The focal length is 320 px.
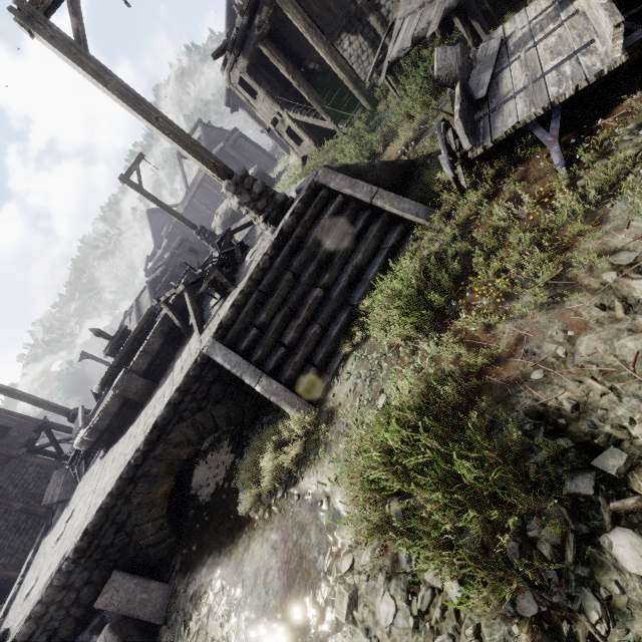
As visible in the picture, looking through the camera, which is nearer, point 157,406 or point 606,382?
point 606,382

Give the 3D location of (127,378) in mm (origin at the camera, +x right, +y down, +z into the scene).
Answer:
(-4650, 1389, 7730)

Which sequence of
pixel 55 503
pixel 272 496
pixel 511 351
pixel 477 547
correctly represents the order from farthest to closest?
pixel 55 503
pixel 272 496
pixel 511 351
pixel 477 547

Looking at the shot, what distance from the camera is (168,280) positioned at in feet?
82.7

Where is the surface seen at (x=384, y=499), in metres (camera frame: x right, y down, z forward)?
(0.59, 1.66, 2.99)

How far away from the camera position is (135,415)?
26.3ft

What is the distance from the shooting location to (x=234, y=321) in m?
5.71

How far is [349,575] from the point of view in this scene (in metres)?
3.04

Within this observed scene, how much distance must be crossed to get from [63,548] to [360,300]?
7.52 metres

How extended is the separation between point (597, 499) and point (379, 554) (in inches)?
68.8

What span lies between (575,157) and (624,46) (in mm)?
1177

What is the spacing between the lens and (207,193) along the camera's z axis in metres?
33.0

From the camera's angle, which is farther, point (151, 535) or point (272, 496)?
point (151, 535)

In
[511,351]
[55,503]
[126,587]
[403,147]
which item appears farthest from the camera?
[55,503]

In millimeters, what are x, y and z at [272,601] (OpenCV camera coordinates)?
(-544, 3137, 3592)

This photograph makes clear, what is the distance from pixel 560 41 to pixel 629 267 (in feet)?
10.7

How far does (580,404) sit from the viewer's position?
92.3 inches

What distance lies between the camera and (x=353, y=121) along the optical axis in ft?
43.0

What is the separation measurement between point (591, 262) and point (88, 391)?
87363 millimetres

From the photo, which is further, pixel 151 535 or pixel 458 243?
pixel 151 535

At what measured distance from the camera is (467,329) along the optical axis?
3.31 metres

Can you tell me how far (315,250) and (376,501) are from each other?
4.02 metres

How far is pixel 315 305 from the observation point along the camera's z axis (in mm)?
5398
